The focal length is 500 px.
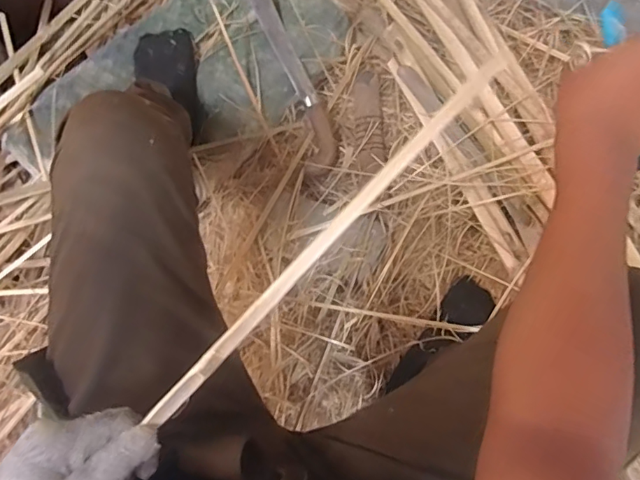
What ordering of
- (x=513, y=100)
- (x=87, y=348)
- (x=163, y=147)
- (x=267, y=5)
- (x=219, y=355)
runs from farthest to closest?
(x=267, y=5) → (x=513, y=100) → (x=163, y=147) → (x=87, y=348) → (x=219, y=355)

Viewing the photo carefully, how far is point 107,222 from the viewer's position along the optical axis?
428mm

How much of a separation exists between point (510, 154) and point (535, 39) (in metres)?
0.26

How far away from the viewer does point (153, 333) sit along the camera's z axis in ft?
1.44

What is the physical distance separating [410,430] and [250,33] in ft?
2.50

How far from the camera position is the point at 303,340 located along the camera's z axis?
79.6 centimetres

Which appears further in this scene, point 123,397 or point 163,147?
point 163,147

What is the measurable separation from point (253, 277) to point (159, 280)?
0.40 meters

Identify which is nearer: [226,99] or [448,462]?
[448,462]

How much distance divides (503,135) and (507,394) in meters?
0.55

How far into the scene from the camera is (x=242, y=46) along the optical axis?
0.90 metres

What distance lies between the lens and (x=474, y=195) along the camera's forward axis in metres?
0.79

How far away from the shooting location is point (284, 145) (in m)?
0.92

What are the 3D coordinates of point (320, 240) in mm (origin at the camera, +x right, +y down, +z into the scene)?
(0, 0, 382)

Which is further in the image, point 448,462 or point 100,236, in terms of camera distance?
point 100,236

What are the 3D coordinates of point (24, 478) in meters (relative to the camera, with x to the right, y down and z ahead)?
(-0.191, 0.154, 0.324)

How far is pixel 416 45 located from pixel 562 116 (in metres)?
0.56

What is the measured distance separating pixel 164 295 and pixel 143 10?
0.85 metres

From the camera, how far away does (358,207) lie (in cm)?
38.5

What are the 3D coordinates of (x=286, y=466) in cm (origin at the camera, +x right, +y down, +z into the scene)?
(-2.6, 17.7, 39.2)

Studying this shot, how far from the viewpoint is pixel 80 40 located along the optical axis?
95.8 cm

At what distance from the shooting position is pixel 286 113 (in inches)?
36.70

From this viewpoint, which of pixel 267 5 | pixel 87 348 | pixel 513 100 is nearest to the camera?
pixel 87 348
